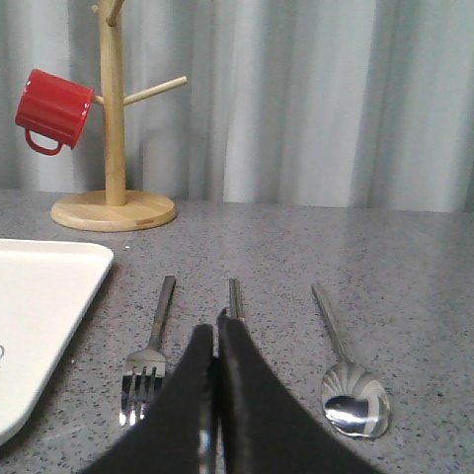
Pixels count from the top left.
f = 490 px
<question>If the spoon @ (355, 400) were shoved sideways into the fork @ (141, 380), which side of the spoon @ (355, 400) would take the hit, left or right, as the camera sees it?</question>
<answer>left</answer>
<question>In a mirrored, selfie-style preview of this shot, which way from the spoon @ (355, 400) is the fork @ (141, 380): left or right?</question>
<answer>right</answer>
